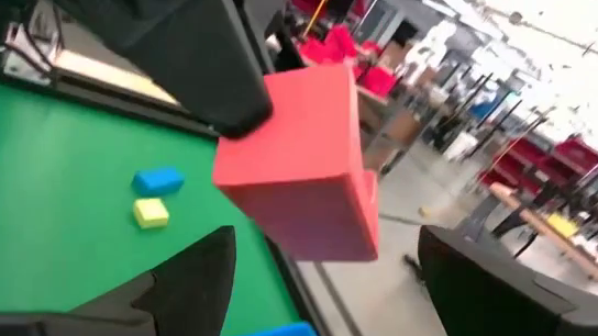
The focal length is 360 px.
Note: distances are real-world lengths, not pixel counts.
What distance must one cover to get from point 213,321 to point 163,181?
1.305 ft

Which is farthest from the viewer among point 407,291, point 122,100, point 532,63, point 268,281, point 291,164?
point 532,63

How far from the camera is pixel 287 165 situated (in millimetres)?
78

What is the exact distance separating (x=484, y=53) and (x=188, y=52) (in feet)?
16.595

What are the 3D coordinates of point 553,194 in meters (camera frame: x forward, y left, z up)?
(2.300, -1.650, -0.176)

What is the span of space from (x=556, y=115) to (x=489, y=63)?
0.970 meters

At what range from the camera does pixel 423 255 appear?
0.101 meters

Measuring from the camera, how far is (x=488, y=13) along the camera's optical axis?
427.4cm

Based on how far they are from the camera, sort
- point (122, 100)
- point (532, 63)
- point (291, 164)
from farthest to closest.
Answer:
point (532, 63)
point (122, 100)
point (291, 164)

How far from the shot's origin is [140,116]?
0.552 metres

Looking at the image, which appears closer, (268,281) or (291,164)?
(291,164)

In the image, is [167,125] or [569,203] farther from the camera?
[569,203]

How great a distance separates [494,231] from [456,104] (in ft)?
7.934

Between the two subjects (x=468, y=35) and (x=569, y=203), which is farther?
(x=468, y=35)

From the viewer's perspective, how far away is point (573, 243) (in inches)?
76.25

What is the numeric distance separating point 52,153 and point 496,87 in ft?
16.252

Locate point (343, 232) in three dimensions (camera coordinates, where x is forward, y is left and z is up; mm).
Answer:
(103, -13, -19)

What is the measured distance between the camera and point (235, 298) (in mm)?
385

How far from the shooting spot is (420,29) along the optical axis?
4.496 meters

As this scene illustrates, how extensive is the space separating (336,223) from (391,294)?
2.165 m

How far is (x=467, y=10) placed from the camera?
4.363 m

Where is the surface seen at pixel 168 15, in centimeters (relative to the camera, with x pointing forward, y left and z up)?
(8.4, 3.1, 3.6)

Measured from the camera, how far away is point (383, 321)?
1.816m
